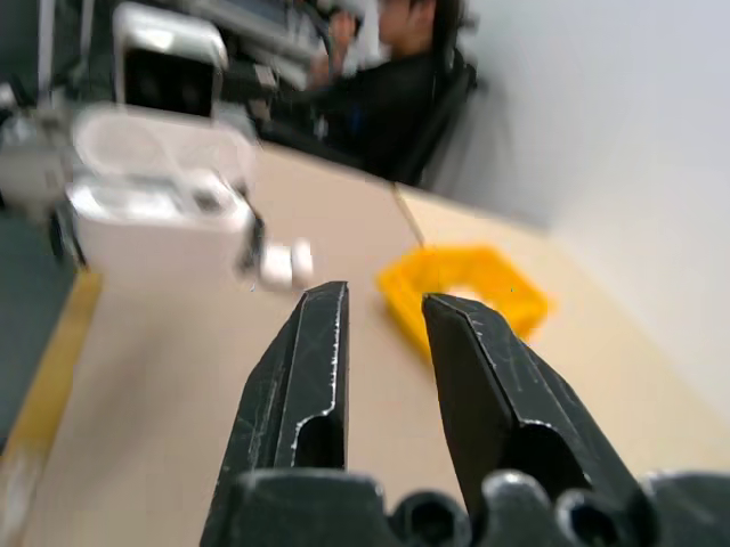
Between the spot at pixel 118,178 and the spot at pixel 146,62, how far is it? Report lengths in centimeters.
approx. 8.5 cm
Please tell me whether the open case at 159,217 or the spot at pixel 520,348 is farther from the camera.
the open case at 159,217
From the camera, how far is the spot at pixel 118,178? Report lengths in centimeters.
approx. 13.9 cm
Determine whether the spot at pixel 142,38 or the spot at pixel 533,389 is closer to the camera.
the spot at pixel 533,389
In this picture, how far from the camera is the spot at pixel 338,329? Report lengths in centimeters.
approx. 7.1 cm
